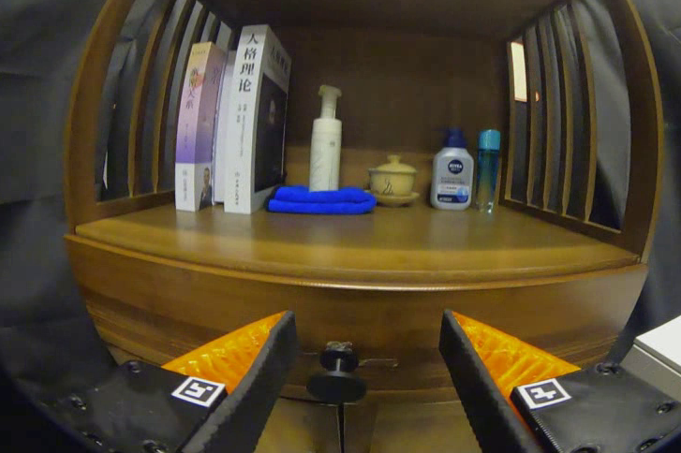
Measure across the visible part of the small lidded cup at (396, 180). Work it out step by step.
True size ≈ 6.8 cm
Opposite edges: (368, 182), (415, 179)
Size in pixels = √((415 − 368)² + (182 − 179)²) = 47 px
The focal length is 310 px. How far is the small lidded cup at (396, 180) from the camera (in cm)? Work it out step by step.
Distance = focal length × true size / size in pixels = 310 × 6.8 / 47 = 44.9 cm
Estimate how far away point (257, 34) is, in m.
0.305
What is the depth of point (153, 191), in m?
0.320
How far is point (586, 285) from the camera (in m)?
0.187
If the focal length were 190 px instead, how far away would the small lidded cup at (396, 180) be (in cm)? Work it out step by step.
Distance = focal length × true size / size in pixels = 190 × 6.8 / 47 = 27.5 cm
